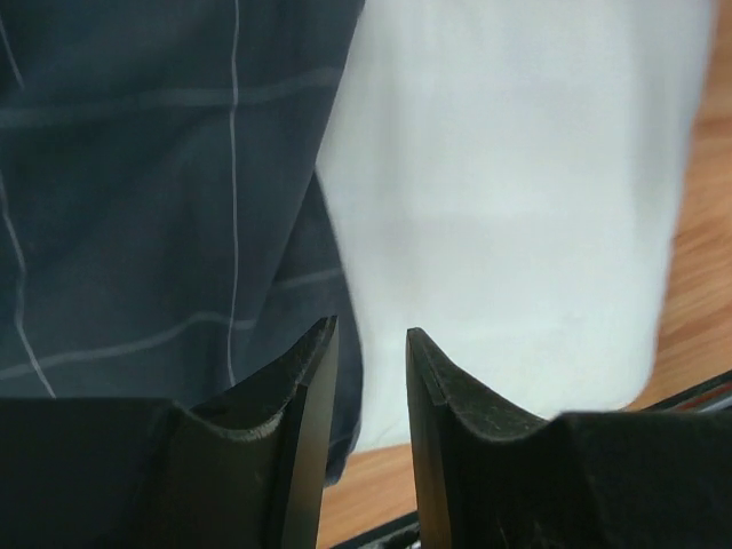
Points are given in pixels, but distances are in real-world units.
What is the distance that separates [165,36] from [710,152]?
383 millimetres

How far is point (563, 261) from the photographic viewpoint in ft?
0.827

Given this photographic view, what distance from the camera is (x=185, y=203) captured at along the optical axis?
18.0 cm

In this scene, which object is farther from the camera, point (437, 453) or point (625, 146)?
point (625, 146)

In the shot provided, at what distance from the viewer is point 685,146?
0.276m

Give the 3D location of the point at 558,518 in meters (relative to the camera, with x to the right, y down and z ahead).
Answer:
(0.015, 0.019, 0.036)

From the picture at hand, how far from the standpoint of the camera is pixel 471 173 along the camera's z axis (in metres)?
0.225

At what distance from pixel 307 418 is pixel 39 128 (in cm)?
15.9

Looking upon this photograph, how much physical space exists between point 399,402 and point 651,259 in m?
0.181

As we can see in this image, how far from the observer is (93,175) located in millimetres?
170

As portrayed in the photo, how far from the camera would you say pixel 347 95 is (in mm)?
202

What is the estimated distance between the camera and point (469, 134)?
0.220 metres

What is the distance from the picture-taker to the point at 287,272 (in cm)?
20.5

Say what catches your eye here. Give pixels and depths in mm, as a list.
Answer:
- pillowcase (160, 183): 176 mm
- pillow (515, 195): 234 mm

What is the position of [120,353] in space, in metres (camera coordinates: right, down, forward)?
(-0.105, 0.031, 0.184)

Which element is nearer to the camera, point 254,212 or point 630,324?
point 254,212

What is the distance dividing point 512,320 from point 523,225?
54 mm

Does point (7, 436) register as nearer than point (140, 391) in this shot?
Yes
